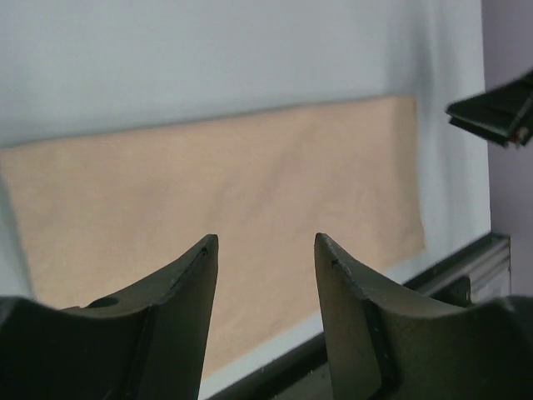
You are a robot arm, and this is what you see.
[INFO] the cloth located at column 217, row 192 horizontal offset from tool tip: 48 millimetres to the left
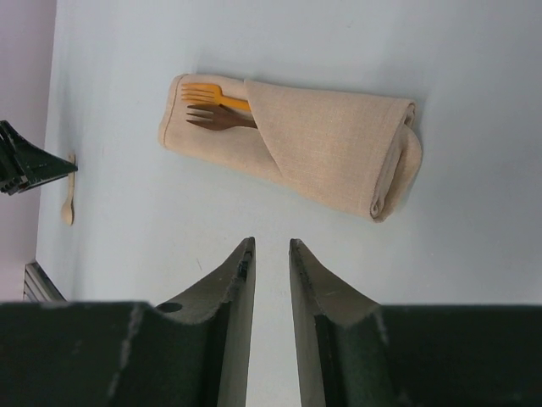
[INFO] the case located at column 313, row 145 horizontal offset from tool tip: 30 millimetres to the right
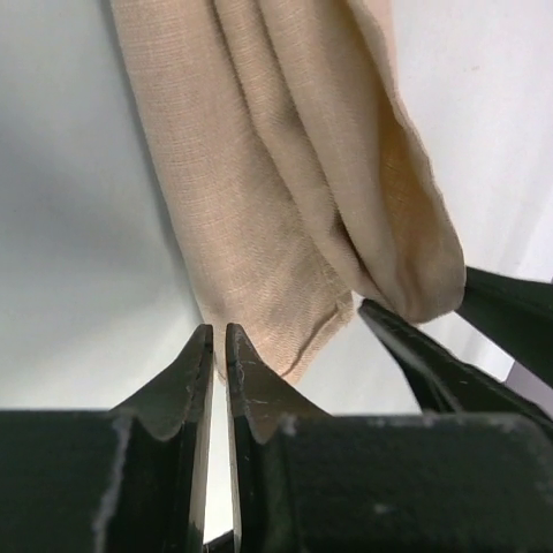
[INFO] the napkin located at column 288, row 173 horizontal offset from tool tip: 26 millimetres to the right
